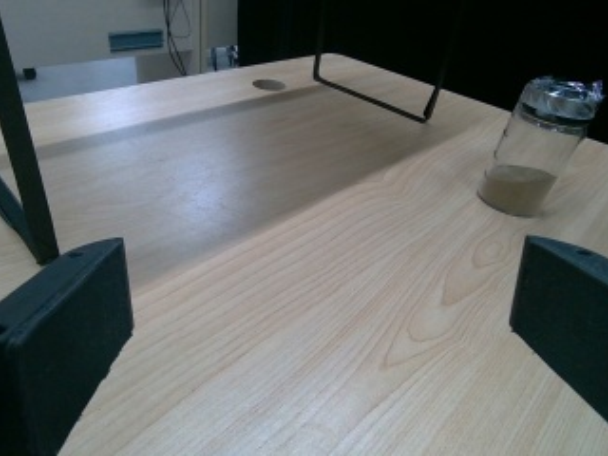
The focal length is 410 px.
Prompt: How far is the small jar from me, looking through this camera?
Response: 42.1cm

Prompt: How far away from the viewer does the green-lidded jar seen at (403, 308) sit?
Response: No green-lidded jar in view, so I can't say.

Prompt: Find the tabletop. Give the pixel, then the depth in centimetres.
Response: (255, 285), 32.0cm

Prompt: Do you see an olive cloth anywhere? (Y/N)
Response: N

